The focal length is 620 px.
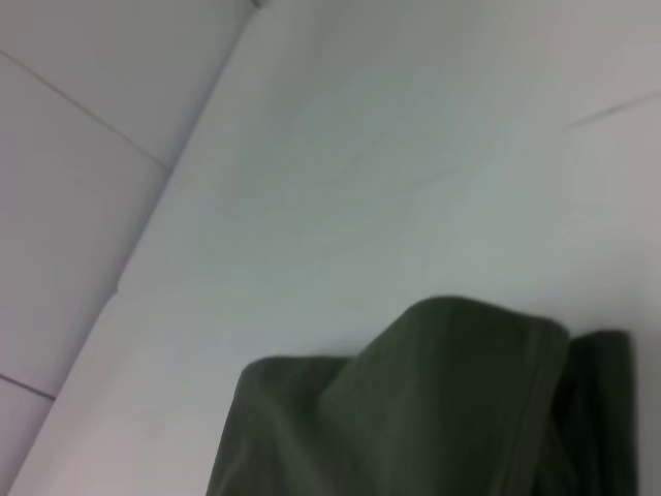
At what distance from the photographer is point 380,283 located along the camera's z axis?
17.01 inches

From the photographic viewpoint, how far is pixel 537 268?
33.7cm

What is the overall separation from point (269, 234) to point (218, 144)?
331 mm

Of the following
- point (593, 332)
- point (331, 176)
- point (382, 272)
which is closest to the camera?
point (593, 332)

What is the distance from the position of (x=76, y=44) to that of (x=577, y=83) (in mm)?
782

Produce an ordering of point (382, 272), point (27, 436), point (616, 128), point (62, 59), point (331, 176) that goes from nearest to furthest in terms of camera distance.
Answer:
point (616, 128) → point (382, 272) → point (331, 176) → point (27, 436) → point (62, 59)

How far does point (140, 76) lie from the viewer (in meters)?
1.002

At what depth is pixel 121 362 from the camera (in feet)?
2.333

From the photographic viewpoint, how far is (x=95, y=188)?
3.029 feet

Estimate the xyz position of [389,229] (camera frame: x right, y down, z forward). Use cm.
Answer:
(4.0, -1.6, 46.0)

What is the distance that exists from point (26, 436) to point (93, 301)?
0.194m

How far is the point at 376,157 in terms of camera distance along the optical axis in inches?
21.17

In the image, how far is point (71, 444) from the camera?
2.243 feet

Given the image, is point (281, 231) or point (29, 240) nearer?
point (281, 231)

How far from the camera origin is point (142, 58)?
39.64 inches

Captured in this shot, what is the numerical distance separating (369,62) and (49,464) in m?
0.564

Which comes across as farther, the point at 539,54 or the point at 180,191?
the point at 180,191

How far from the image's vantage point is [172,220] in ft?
2.799

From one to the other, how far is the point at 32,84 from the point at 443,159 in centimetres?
67.5

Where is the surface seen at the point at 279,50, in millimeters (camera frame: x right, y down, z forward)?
(-84, -297, 929)

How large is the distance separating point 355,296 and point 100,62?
2.322 ft

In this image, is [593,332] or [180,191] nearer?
[593,332]

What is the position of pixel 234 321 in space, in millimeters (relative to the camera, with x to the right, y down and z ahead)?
(-91, 63, 560)
